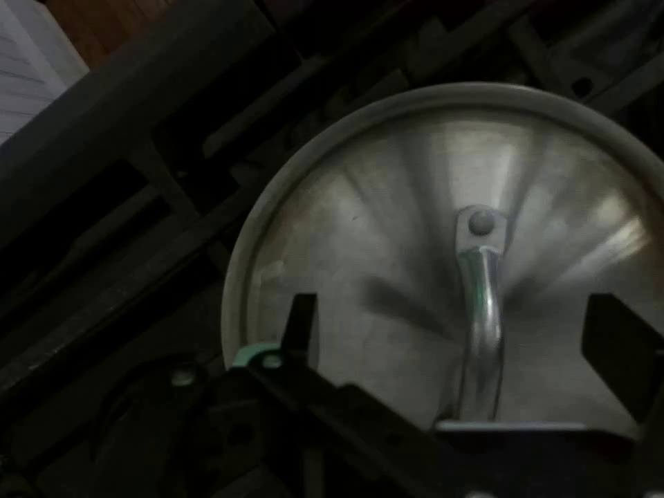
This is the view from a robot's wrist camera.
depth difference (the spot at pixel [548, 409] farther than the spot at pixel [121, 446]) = 3.8 in.
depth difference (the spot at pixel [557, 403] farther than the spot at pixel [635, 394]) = 2.3 in.
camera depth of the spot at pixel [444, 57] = 7.4 in.
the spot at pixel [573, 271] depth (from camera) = 7.3 in.
